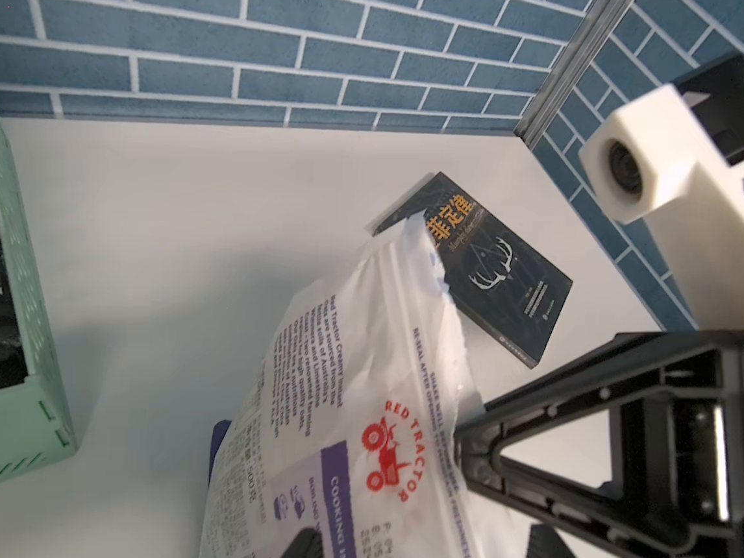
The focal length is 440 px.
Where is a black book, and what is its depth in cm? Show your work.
Position in the image: (511, 291)
Endpoints: (405, 203), (553, 326)
Apparent span = √((553 − 405)² + (326 − 203)²) = 192 px
Actual span ≈ 20.4 cm
Distance from the camera = focal length × actual span / apparent span = 440 × 20.4 / 192 = 46.8 cm
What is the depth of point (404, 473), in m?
0.125
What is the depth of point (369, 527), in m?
0.125
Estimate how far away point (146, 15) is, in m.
0.365
